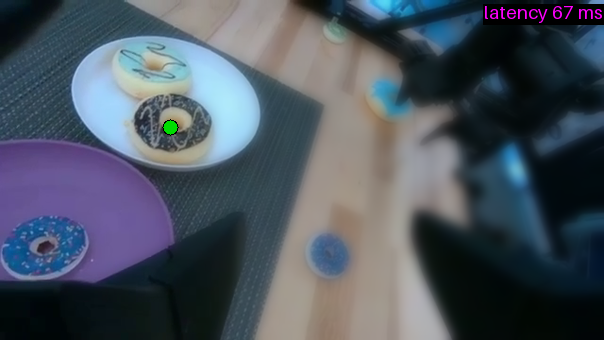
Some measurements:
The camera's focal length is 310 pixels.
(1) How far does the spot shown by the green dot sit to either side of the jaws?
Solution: That's 15.0 cm to the left.
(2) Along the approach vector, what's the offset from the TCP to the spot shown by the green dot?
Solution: Roughly 21.8 cm ahead of the tips.
